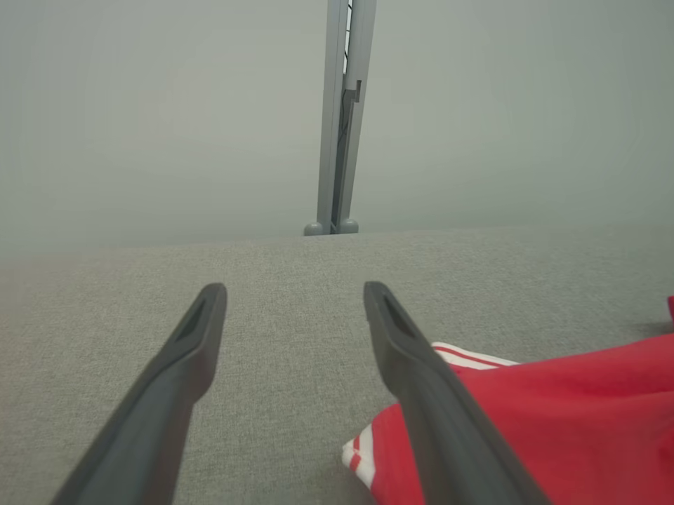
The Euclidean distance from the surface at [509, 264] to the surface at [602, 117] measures 54.0 centimeters.
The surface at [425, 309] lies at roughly 30.2 centimeters from the camera.
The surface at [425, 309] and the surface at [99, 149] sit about 60.0 centimeters from each other.
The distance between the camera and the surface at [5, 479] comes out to 15.6 centimeters.
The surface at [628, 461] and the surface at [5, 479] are 32.4 centimeters apart.
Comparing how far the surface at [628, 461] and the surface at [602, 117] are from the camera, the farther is the surface at [602, 117].
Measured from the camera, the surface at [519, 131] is 70.1 centimeters away.
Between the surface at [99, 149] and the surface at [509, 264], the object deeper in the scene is the surface at [99, 149].
